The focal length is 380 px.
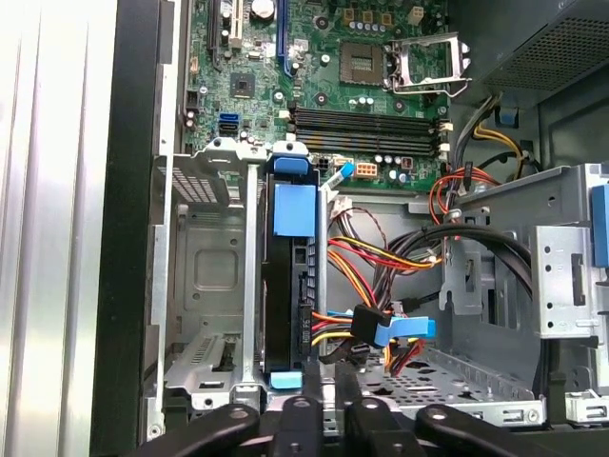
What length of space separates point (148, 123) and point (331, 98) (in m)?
0.215

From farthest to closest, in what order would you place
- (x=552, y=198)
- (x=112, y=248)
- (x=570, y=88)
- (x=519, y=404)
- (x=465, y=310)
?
(x=570, y=88) → (x=465, y=310) → (x=552, y=198) → (x=519, y=404) → (x=112, y=248)

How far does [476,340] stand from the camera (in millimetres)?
312

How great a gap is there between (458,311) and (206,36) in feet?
1.042

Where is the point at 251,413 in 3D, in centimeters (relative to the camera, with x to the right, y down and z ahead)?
(-1.5, 5.0, 10.5)

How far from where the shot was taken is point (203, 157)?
7.51 inches

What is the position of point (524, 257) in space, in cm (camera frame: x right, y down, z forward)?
(14.4, 1.6, 24.4)

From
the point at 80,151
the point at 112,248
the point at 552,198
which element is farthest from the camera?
the point at 80,151

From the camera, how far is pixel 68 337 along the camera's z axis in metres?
0.313

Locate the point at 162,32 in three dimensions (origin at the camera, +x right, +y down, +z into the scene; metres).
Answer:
(-0.067, -0.094, 0.175)

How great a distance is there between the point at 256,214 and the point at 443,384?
174 mm

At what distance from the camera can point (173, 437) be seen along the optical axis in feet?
0.307

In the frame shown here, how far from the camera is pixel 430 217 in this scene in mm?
362

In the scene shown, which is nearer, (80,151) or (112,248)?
(112,248)

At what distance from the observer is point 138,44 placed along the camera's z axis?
16.9cm

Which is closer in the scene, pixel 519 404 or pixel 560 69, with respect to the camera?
pixel 519 404

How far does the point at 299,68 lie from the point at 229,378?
0.894 feet

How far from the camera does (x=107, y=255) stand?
0.159 m

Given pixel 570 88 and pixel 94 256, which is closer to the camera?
pixel 94 256

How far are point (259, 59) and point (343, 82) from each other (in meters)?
0.080

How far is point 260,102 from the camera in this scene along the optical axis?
0.335 m

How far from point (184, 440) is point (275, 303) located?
9.8 centimetres

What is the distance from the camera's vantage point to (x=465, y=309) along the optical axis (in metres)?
0.302
